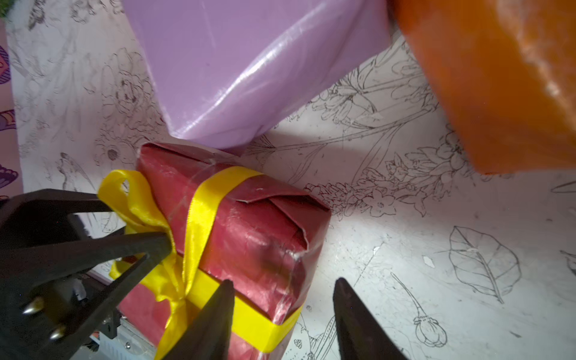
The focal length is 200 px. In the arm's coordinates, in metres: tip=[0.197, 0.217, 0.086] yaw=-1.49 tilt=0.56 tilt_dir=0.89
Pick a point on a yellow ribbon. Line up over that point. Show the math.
Yellow ribbon: at (175, 281)
Spot straight below the gripper: (289, 284)
Offset right in the image ≈ -0.080 m
Offset up in the image ≈ -0.017 m
Image right, in the arm's axes = (cos(yaw), sin(yaw)) = (cos(-1.49), sin(-1.49)) = (0.081, -0.997)
Image up, in the arm's axes = (-sin(yaw), cos(yaw)) = (0.997, 0.081)
Move = offset right · image right + offset up · image up = -0.080 · (0.081, -0.997) + (-0.017) · (0.997, 0.081) = (-0.023, 0.078) m
Goal = tip + move = (0.197, 0.217) + (-0.023, 0.078) = (0.174, 0.295) m
Length of the move = √((-0.023)² + 0.078²) = 0.081 m
Lined up to begin with (within 0.02 m)? 0.081 ≥ 0.02, so no
